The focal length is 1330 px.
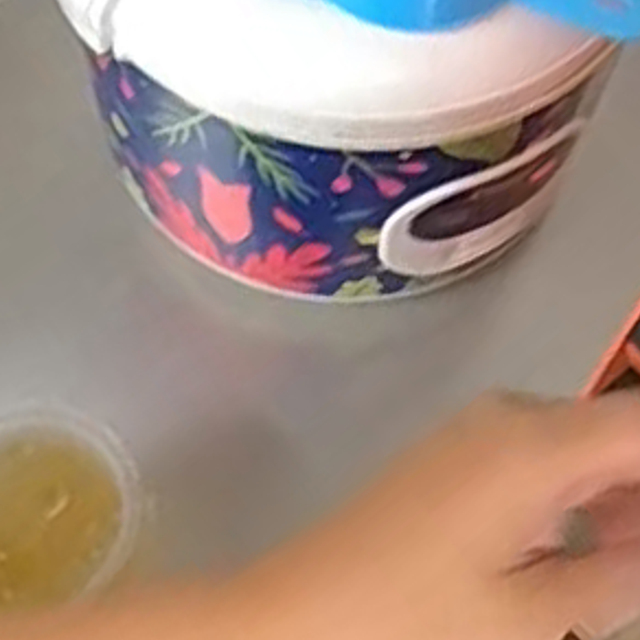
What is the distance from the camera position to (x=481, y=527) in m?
0.33

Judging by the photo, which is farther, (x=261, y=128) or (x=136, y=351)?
(x=136, y=351)

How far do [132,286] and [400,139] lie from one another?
0.744 ft

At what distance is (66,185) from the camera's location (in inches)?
27.41

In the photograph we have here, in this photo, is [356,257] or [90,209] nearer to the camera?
[356,257]

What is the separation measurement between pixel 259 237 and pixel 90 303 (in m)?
0.13

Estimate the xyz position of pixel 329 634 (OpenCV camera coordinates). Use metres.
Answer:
(0.002, 0.077, 0.333)

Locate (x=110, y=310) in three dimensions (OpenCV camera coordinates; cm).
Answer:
(-10.6, -0.5, 67.4)

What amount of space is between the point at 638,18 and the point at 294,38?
125 mm

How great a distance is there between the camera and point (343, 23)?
18.75 inches

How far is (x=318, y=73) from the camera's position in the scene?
1.589 ft

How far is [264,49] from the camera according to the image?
1.593 feet

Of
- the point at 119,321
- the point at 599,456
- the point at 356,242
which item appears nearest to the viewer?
the point at 599,456

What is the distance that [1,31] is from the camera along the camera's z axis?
2.335 feet

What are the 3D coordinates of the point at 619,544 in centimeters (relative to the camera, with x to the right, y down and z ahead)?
(7.3, 5.5, 33.0)

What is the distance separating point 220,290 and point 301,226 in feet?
0.40

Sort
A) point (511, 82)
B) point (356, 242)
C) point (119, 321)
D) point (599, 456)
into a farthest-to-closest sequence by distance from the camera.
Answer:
point (119, 321)
point (356, 242)
point (511, 82)
point (599, 456)

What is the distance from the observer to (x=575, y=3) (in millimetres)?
472

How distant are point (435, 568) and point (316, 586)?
31 millimetres

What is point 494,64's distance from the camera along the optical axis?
1.576 feet

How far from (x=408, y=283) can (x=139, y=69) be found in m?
0.19

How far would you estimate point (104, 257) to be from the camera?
2.246 ft

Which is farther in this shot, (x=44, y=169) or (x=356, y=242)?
(x=44, y=169)
